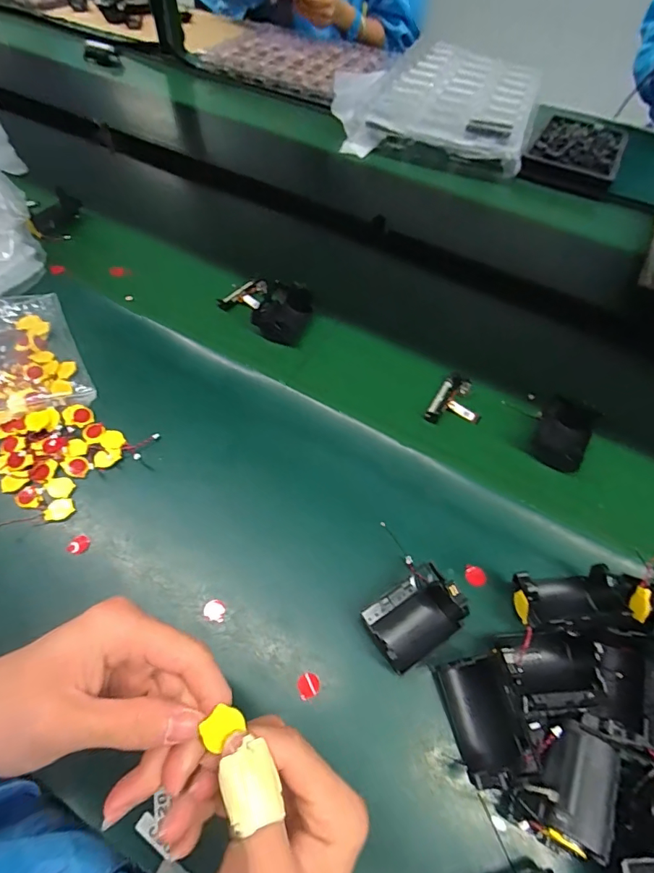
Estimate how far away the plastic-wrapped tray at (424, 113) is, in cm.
82.8
